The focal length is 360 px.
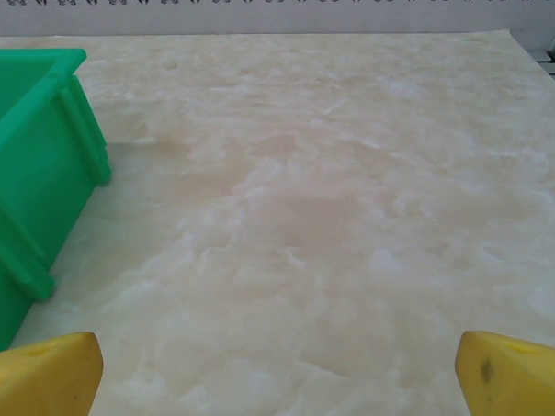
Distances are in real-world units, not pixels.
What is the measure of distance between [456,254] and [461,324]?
43 millimetres

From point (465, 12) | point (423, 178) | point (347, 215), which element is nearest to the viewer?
point (347, 215)

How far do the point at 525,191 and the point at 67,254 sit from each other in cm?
28.8

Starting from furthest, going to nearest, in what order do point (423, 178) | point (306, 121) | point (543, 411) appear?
point (306, 121)
point (423, 178)
point (543, 411)

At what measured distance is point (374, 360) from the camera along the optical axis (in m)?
0.16

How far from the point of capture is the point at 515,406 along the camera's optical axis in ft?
0.23

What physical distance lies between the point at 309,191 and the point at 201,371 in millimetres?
128

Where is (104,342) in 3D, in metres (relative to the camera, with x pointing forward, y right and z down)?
(0.171, -0.083, 0.065)

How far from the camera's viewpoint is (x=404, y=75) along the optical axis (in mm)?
349

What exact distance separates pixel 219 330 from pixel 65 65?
0.17 metres

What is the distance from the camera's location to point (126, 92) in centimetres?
33.9

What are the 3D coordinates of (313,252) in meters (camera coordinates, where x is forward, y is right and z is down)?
(0.206, 0.021, 0.025)

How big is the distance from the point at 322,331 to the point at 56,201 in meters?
0.16

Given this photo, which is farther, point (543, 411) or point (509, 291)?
point (509, 291)

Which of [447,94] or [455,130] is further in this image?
[447,94]

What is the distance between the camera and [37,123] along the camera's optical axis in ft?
0.59

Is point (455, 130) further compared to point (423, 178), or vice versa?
point (455, 130)

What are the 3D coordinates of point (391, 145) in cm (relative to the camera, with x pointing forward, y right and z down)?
(27.2, 8.6, -4.7)

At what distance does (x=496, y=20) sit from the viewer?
1.336 feet

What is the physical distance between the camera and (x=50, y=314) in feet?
0.60

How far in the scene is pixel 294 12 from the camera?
0.41m

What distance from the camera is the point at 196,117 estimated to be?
30.6 centimetres

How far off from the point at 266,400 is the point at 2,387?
0.362 feet
